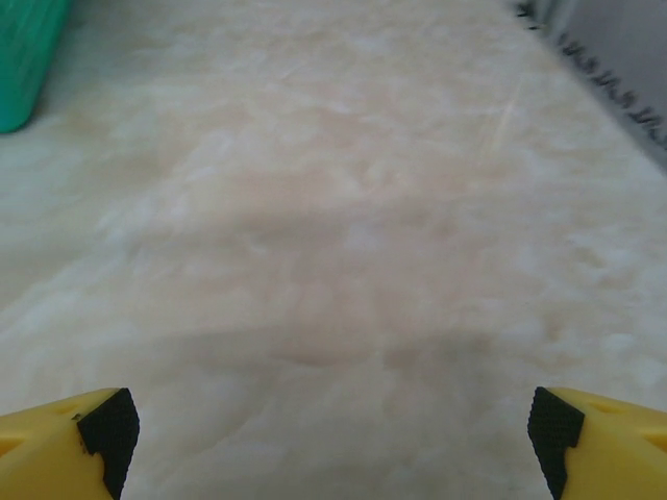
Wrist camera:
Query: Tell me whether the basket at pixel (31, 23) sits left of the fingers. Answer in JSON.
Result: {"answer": true}
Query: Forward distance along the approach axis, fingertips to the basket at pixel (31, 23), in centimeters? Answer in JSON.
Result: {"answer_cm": 21.5}
